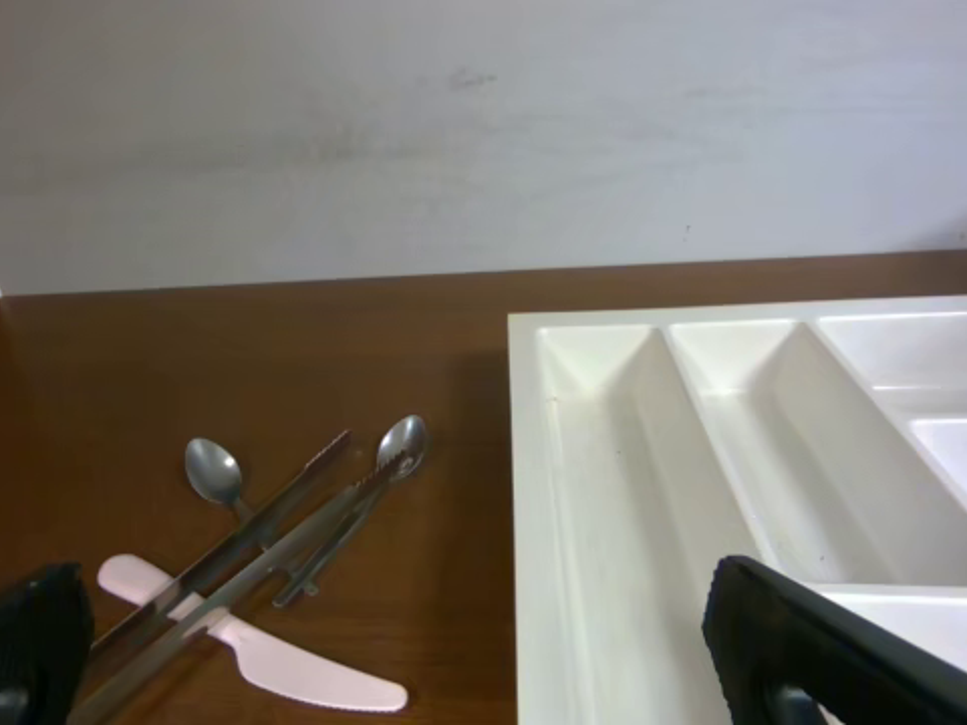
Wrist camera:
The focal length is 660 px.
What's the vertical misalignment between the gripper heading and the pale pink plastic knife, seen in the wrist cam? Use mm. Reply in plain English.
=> About 162 mm down.
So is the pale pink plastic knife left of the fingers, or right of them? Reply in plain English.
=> left
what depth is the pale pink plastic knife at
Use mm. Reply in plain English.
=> Its depth is about 273 mm.
